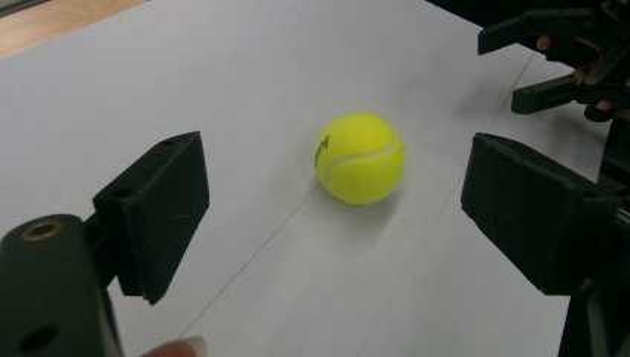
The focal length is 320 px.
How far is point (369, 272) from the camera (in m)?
0.226
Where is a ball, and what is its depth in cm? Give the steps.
Location: (360, 158)
Endpoints: (361, 113), (361, 204)
Apparent span = 204 - 113 = 91 px
Physical span ≈ 6.3 cm
Depth = focal length · physical span / apparent span = 320 · 6.3 / 91 = 22.2 cm
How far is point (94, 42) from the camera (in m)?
0.318
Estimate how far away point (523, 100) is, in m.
0.247
